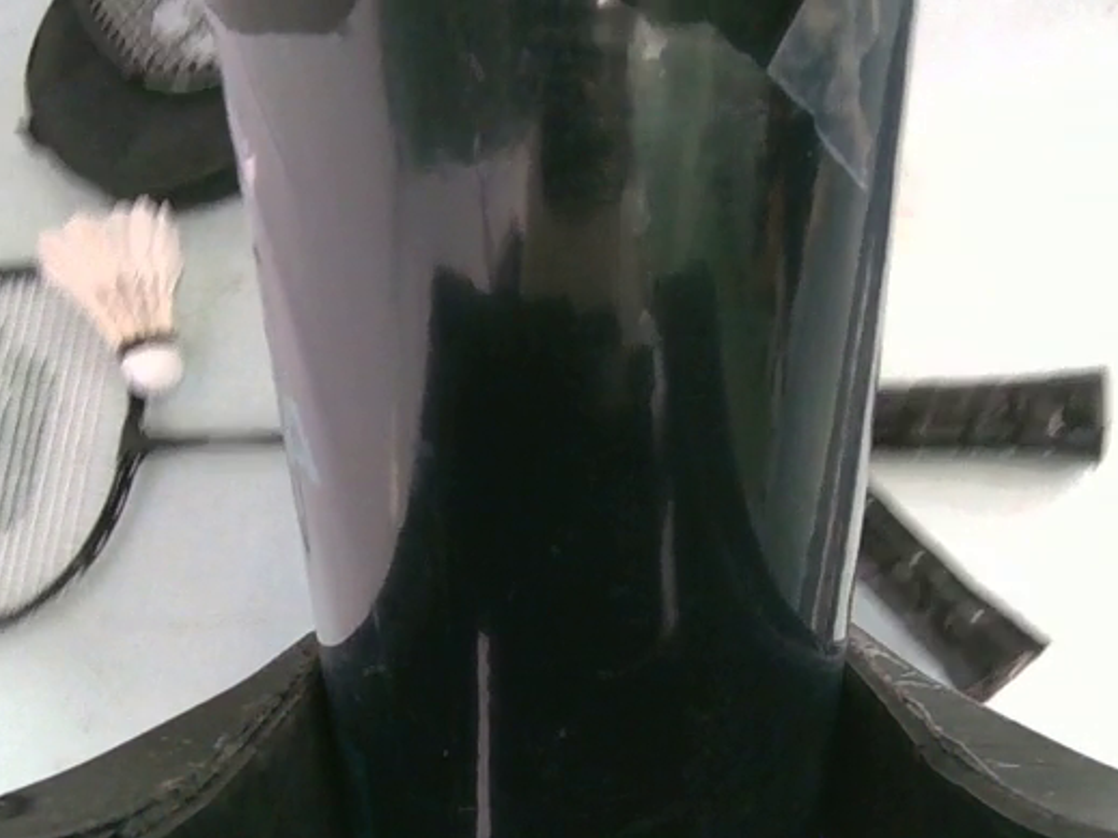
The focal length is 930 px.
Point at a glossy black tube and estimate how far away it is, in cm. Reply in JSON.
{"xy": [576, 227], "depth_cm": 6.6}
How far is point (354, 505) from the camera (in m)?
0.085
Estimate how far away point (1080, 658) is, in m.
0.300
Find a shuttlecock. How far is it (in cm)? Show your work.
Position in the image: (106, 253)
Endpoints: (100, 216), (144, 396)
Size in the image = sqrt((144 - 100)^2 + (396 - 216)^2) = 185 px
Real size: about 8.3 cm
Depth = focal length * real size / size in the image = 930 * 8.3 / 185 = 41.7 cm
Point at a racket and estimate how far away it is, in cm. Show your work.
Position in the image: (1013, 414)
Endpoints: (989, 380), (989, 453)
Size in the image = 453 - 380 = 73 px
Real size: about 2.4 cm
Depth = focal length * real size / size in the image = 930 * 2.4 / 73 = 30.6 cm
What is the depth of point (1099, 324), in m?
0.319
